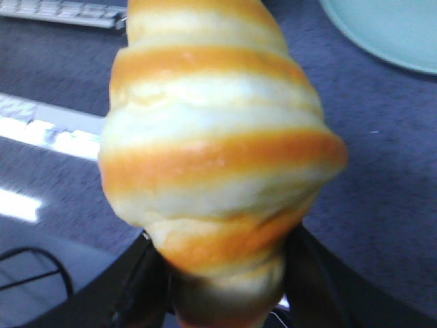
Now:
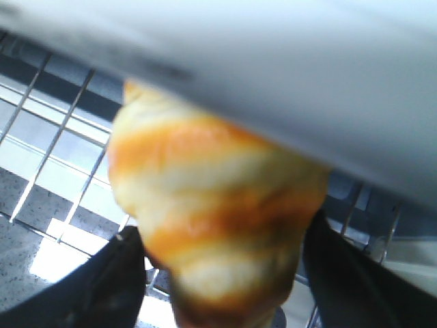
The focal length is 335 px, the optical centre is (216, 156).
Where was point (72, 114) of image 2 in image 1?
out of view
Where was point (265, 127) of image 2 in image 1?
out of view
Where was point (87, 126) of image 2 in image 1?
out of view
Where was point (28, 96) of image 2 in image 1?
out of view
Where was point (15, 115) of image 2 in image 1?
out of view
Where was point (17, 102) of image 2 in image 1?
out of view
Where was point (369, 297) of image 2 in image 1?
on the gripper
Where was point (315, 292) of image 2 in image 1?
on the gripper
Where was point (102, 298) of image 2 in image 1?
on the gripper
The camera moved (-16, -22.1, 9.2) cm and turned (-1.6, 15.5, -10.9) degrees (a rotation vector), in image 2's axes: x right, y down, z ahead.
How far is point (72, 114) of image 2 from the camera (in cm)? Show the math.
In image 1: out of view, so can't triangulate
Depth by eye ≈ 19.8 cm
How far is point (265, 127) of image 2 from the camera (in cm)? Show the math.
In image 1: out of view, so can't triangulate
Depth by eye ≈ 9.0 cm
